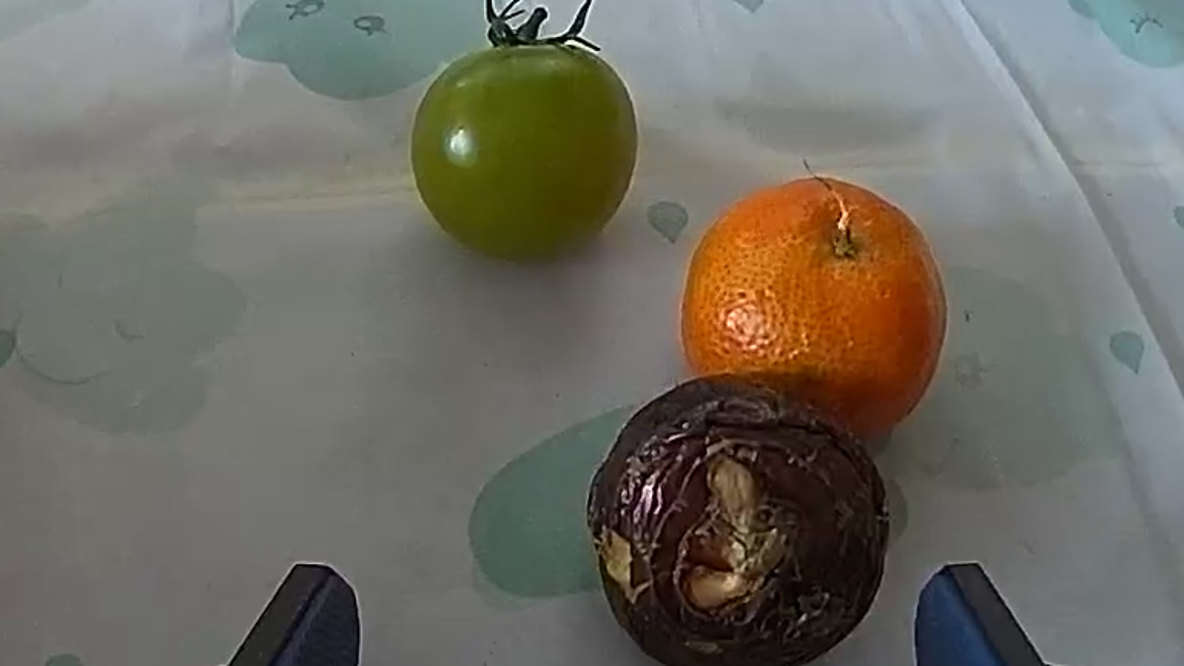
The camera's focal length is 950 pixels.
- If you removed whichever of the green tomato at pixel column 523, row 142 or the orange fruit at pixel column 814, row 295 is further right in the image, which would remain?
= the green tomato
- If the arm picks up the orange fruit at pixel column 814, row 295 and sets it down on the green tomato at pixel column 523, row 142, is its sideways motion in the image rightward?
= no
